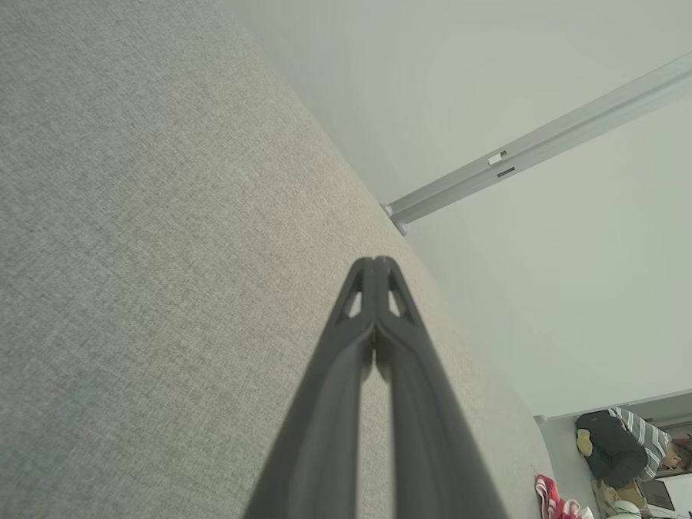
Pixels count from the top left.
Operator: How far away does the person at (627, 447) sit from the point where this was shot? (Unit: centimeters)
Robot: roughly 253.8 centimeters
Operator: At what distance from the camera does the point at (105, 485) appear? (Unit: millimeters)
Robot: roughly 133 millimeters
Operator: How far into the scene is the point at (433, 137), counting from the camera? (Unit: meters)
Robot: roughly 0.664 meters
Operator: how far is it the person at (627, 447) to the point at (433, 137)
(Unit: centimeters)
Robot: roughly 303.3 centimeters
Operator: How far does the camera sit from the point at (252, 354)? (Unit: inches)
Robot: roughly 7.8 inches
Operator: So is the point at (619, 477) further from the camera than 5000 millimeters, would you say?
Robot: no
